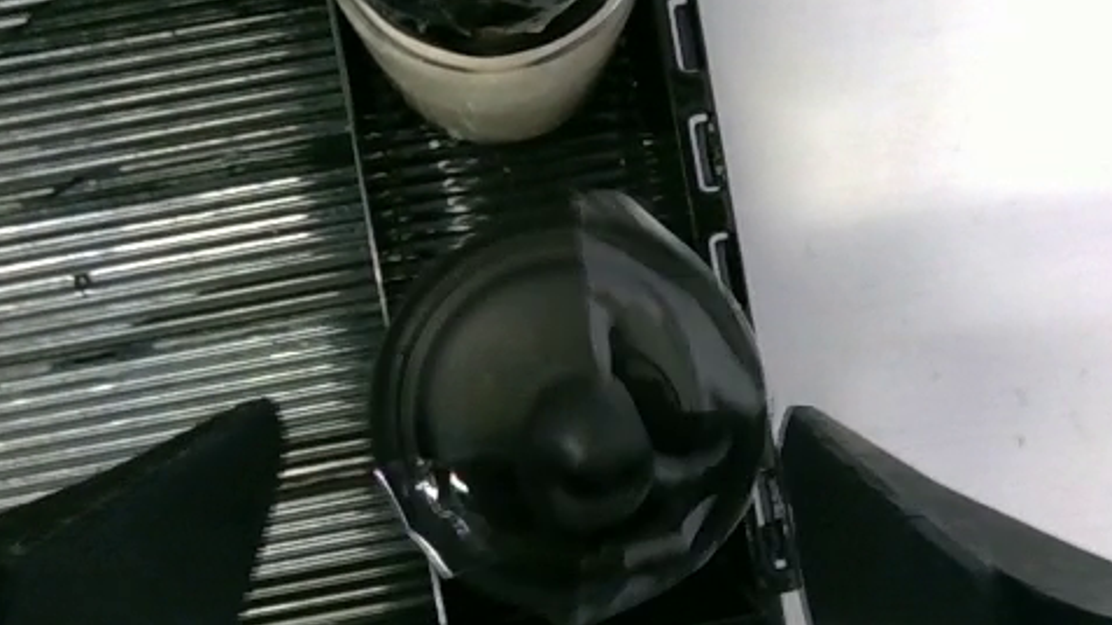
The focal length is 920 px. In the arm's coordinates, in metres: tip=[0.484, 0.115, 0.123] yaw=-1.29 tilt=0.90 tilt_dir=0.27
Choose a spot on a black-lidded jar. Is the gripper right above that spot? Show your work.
Black-lidded jar: at (569, 406)
Where the gripper would land: (527, 426)
Gap right in the picture ≈ 0.007 m
Gap up in the picture ≈ 0.006 m
Picture right, in the arm's axes = (cos(yaw), sin(yaw)) = (cos(-1.29), sin(-1.29)) = (0.277, -0.961)
Picture up, in the arm's axes = (-sin(yaw), cos(yaw)) = (0.961, 0.277)
Move = gap right × picture right + gap up × picture up = 0.007 × (0.277, -0.961) + 0.006 × (0.961, 0.277) = (0.008, -0.005) m
New position = tip + move = (0.484, 0.115) + (0.008, -0.005) = (0.492, 0.110) m
Length of the move = √(0.008² + (-0.005)²) = 0.009 m
Lined up (within 0.02 m)? 0.009 < 0.02, so yes
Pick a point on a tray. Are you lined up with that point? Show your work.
Tray: at (75, 108)
Where the gripper would land: (527, 426)
Gap right in the picture ≈ -0.121 m
Gap up in the picture ≈ 0.074 m
Picture right, in the arm's axes = (cos(yaw), sin(yaw)) = (cos(-1.29), sin(-1.29)) = (0.277, -0.961)
Picture up, in the arm's axes = (-sin(yaw), cos(yaw)) = (0.961, 0.277)
Move = gap right × picture right + gap up × picture up = -0.121 × (0.277, -0.961) + 0.074 × (0.961, 0.277) = (0.038, 0.137) m
New position = tip + move = (0.484, 0.115) + (0.038, 0.137) = (0.522, 0.252) m
Length of the move = √(0.038² + 0.137²) = 0.142 m
Lined up (within 0.02 m)? 0.142 ≥ 0.02, so no
